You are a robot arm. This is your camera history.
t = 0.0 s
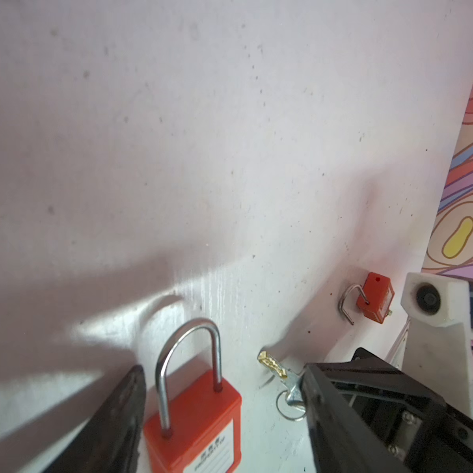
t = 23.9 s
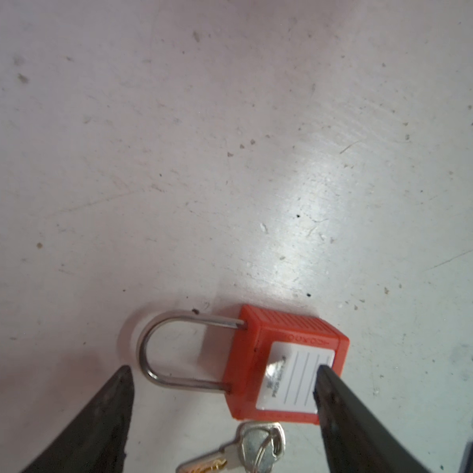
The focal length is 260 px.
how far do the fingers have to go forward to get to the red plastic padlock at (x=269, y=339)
0.6 inches
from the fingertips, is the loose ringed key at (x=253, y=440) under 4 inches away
yes
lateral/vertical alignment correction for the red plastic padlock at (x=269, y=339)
0.8 inches right, 0.2 inches up
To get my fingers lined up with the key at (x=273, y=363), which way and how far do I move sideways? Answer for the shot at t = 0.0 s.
1.3 inches right
